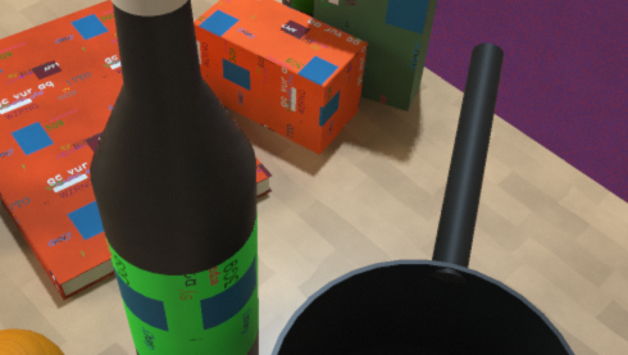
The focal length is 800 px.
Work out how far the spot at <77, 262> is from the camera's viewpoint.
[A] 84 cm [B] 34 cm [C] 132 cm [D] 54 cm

[D]

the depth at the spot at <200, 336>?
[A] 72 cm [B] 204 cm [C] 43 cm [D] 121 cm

[C]

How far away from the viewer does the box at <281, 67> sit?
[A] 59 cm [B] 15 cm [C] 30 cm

[A]

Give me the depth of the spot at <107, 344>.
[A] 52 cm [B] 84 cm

[A]

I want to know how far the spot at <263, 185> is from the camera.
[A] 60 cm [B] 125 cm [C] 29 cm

[A]

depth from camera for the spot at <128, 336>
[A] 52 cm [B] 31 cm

[A]

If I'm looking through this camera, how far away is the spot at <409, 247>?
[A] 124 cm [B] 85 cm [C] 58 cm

[C]

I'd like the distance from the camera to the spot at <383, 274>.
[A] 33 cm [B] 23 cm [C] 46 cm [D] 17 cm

[C]

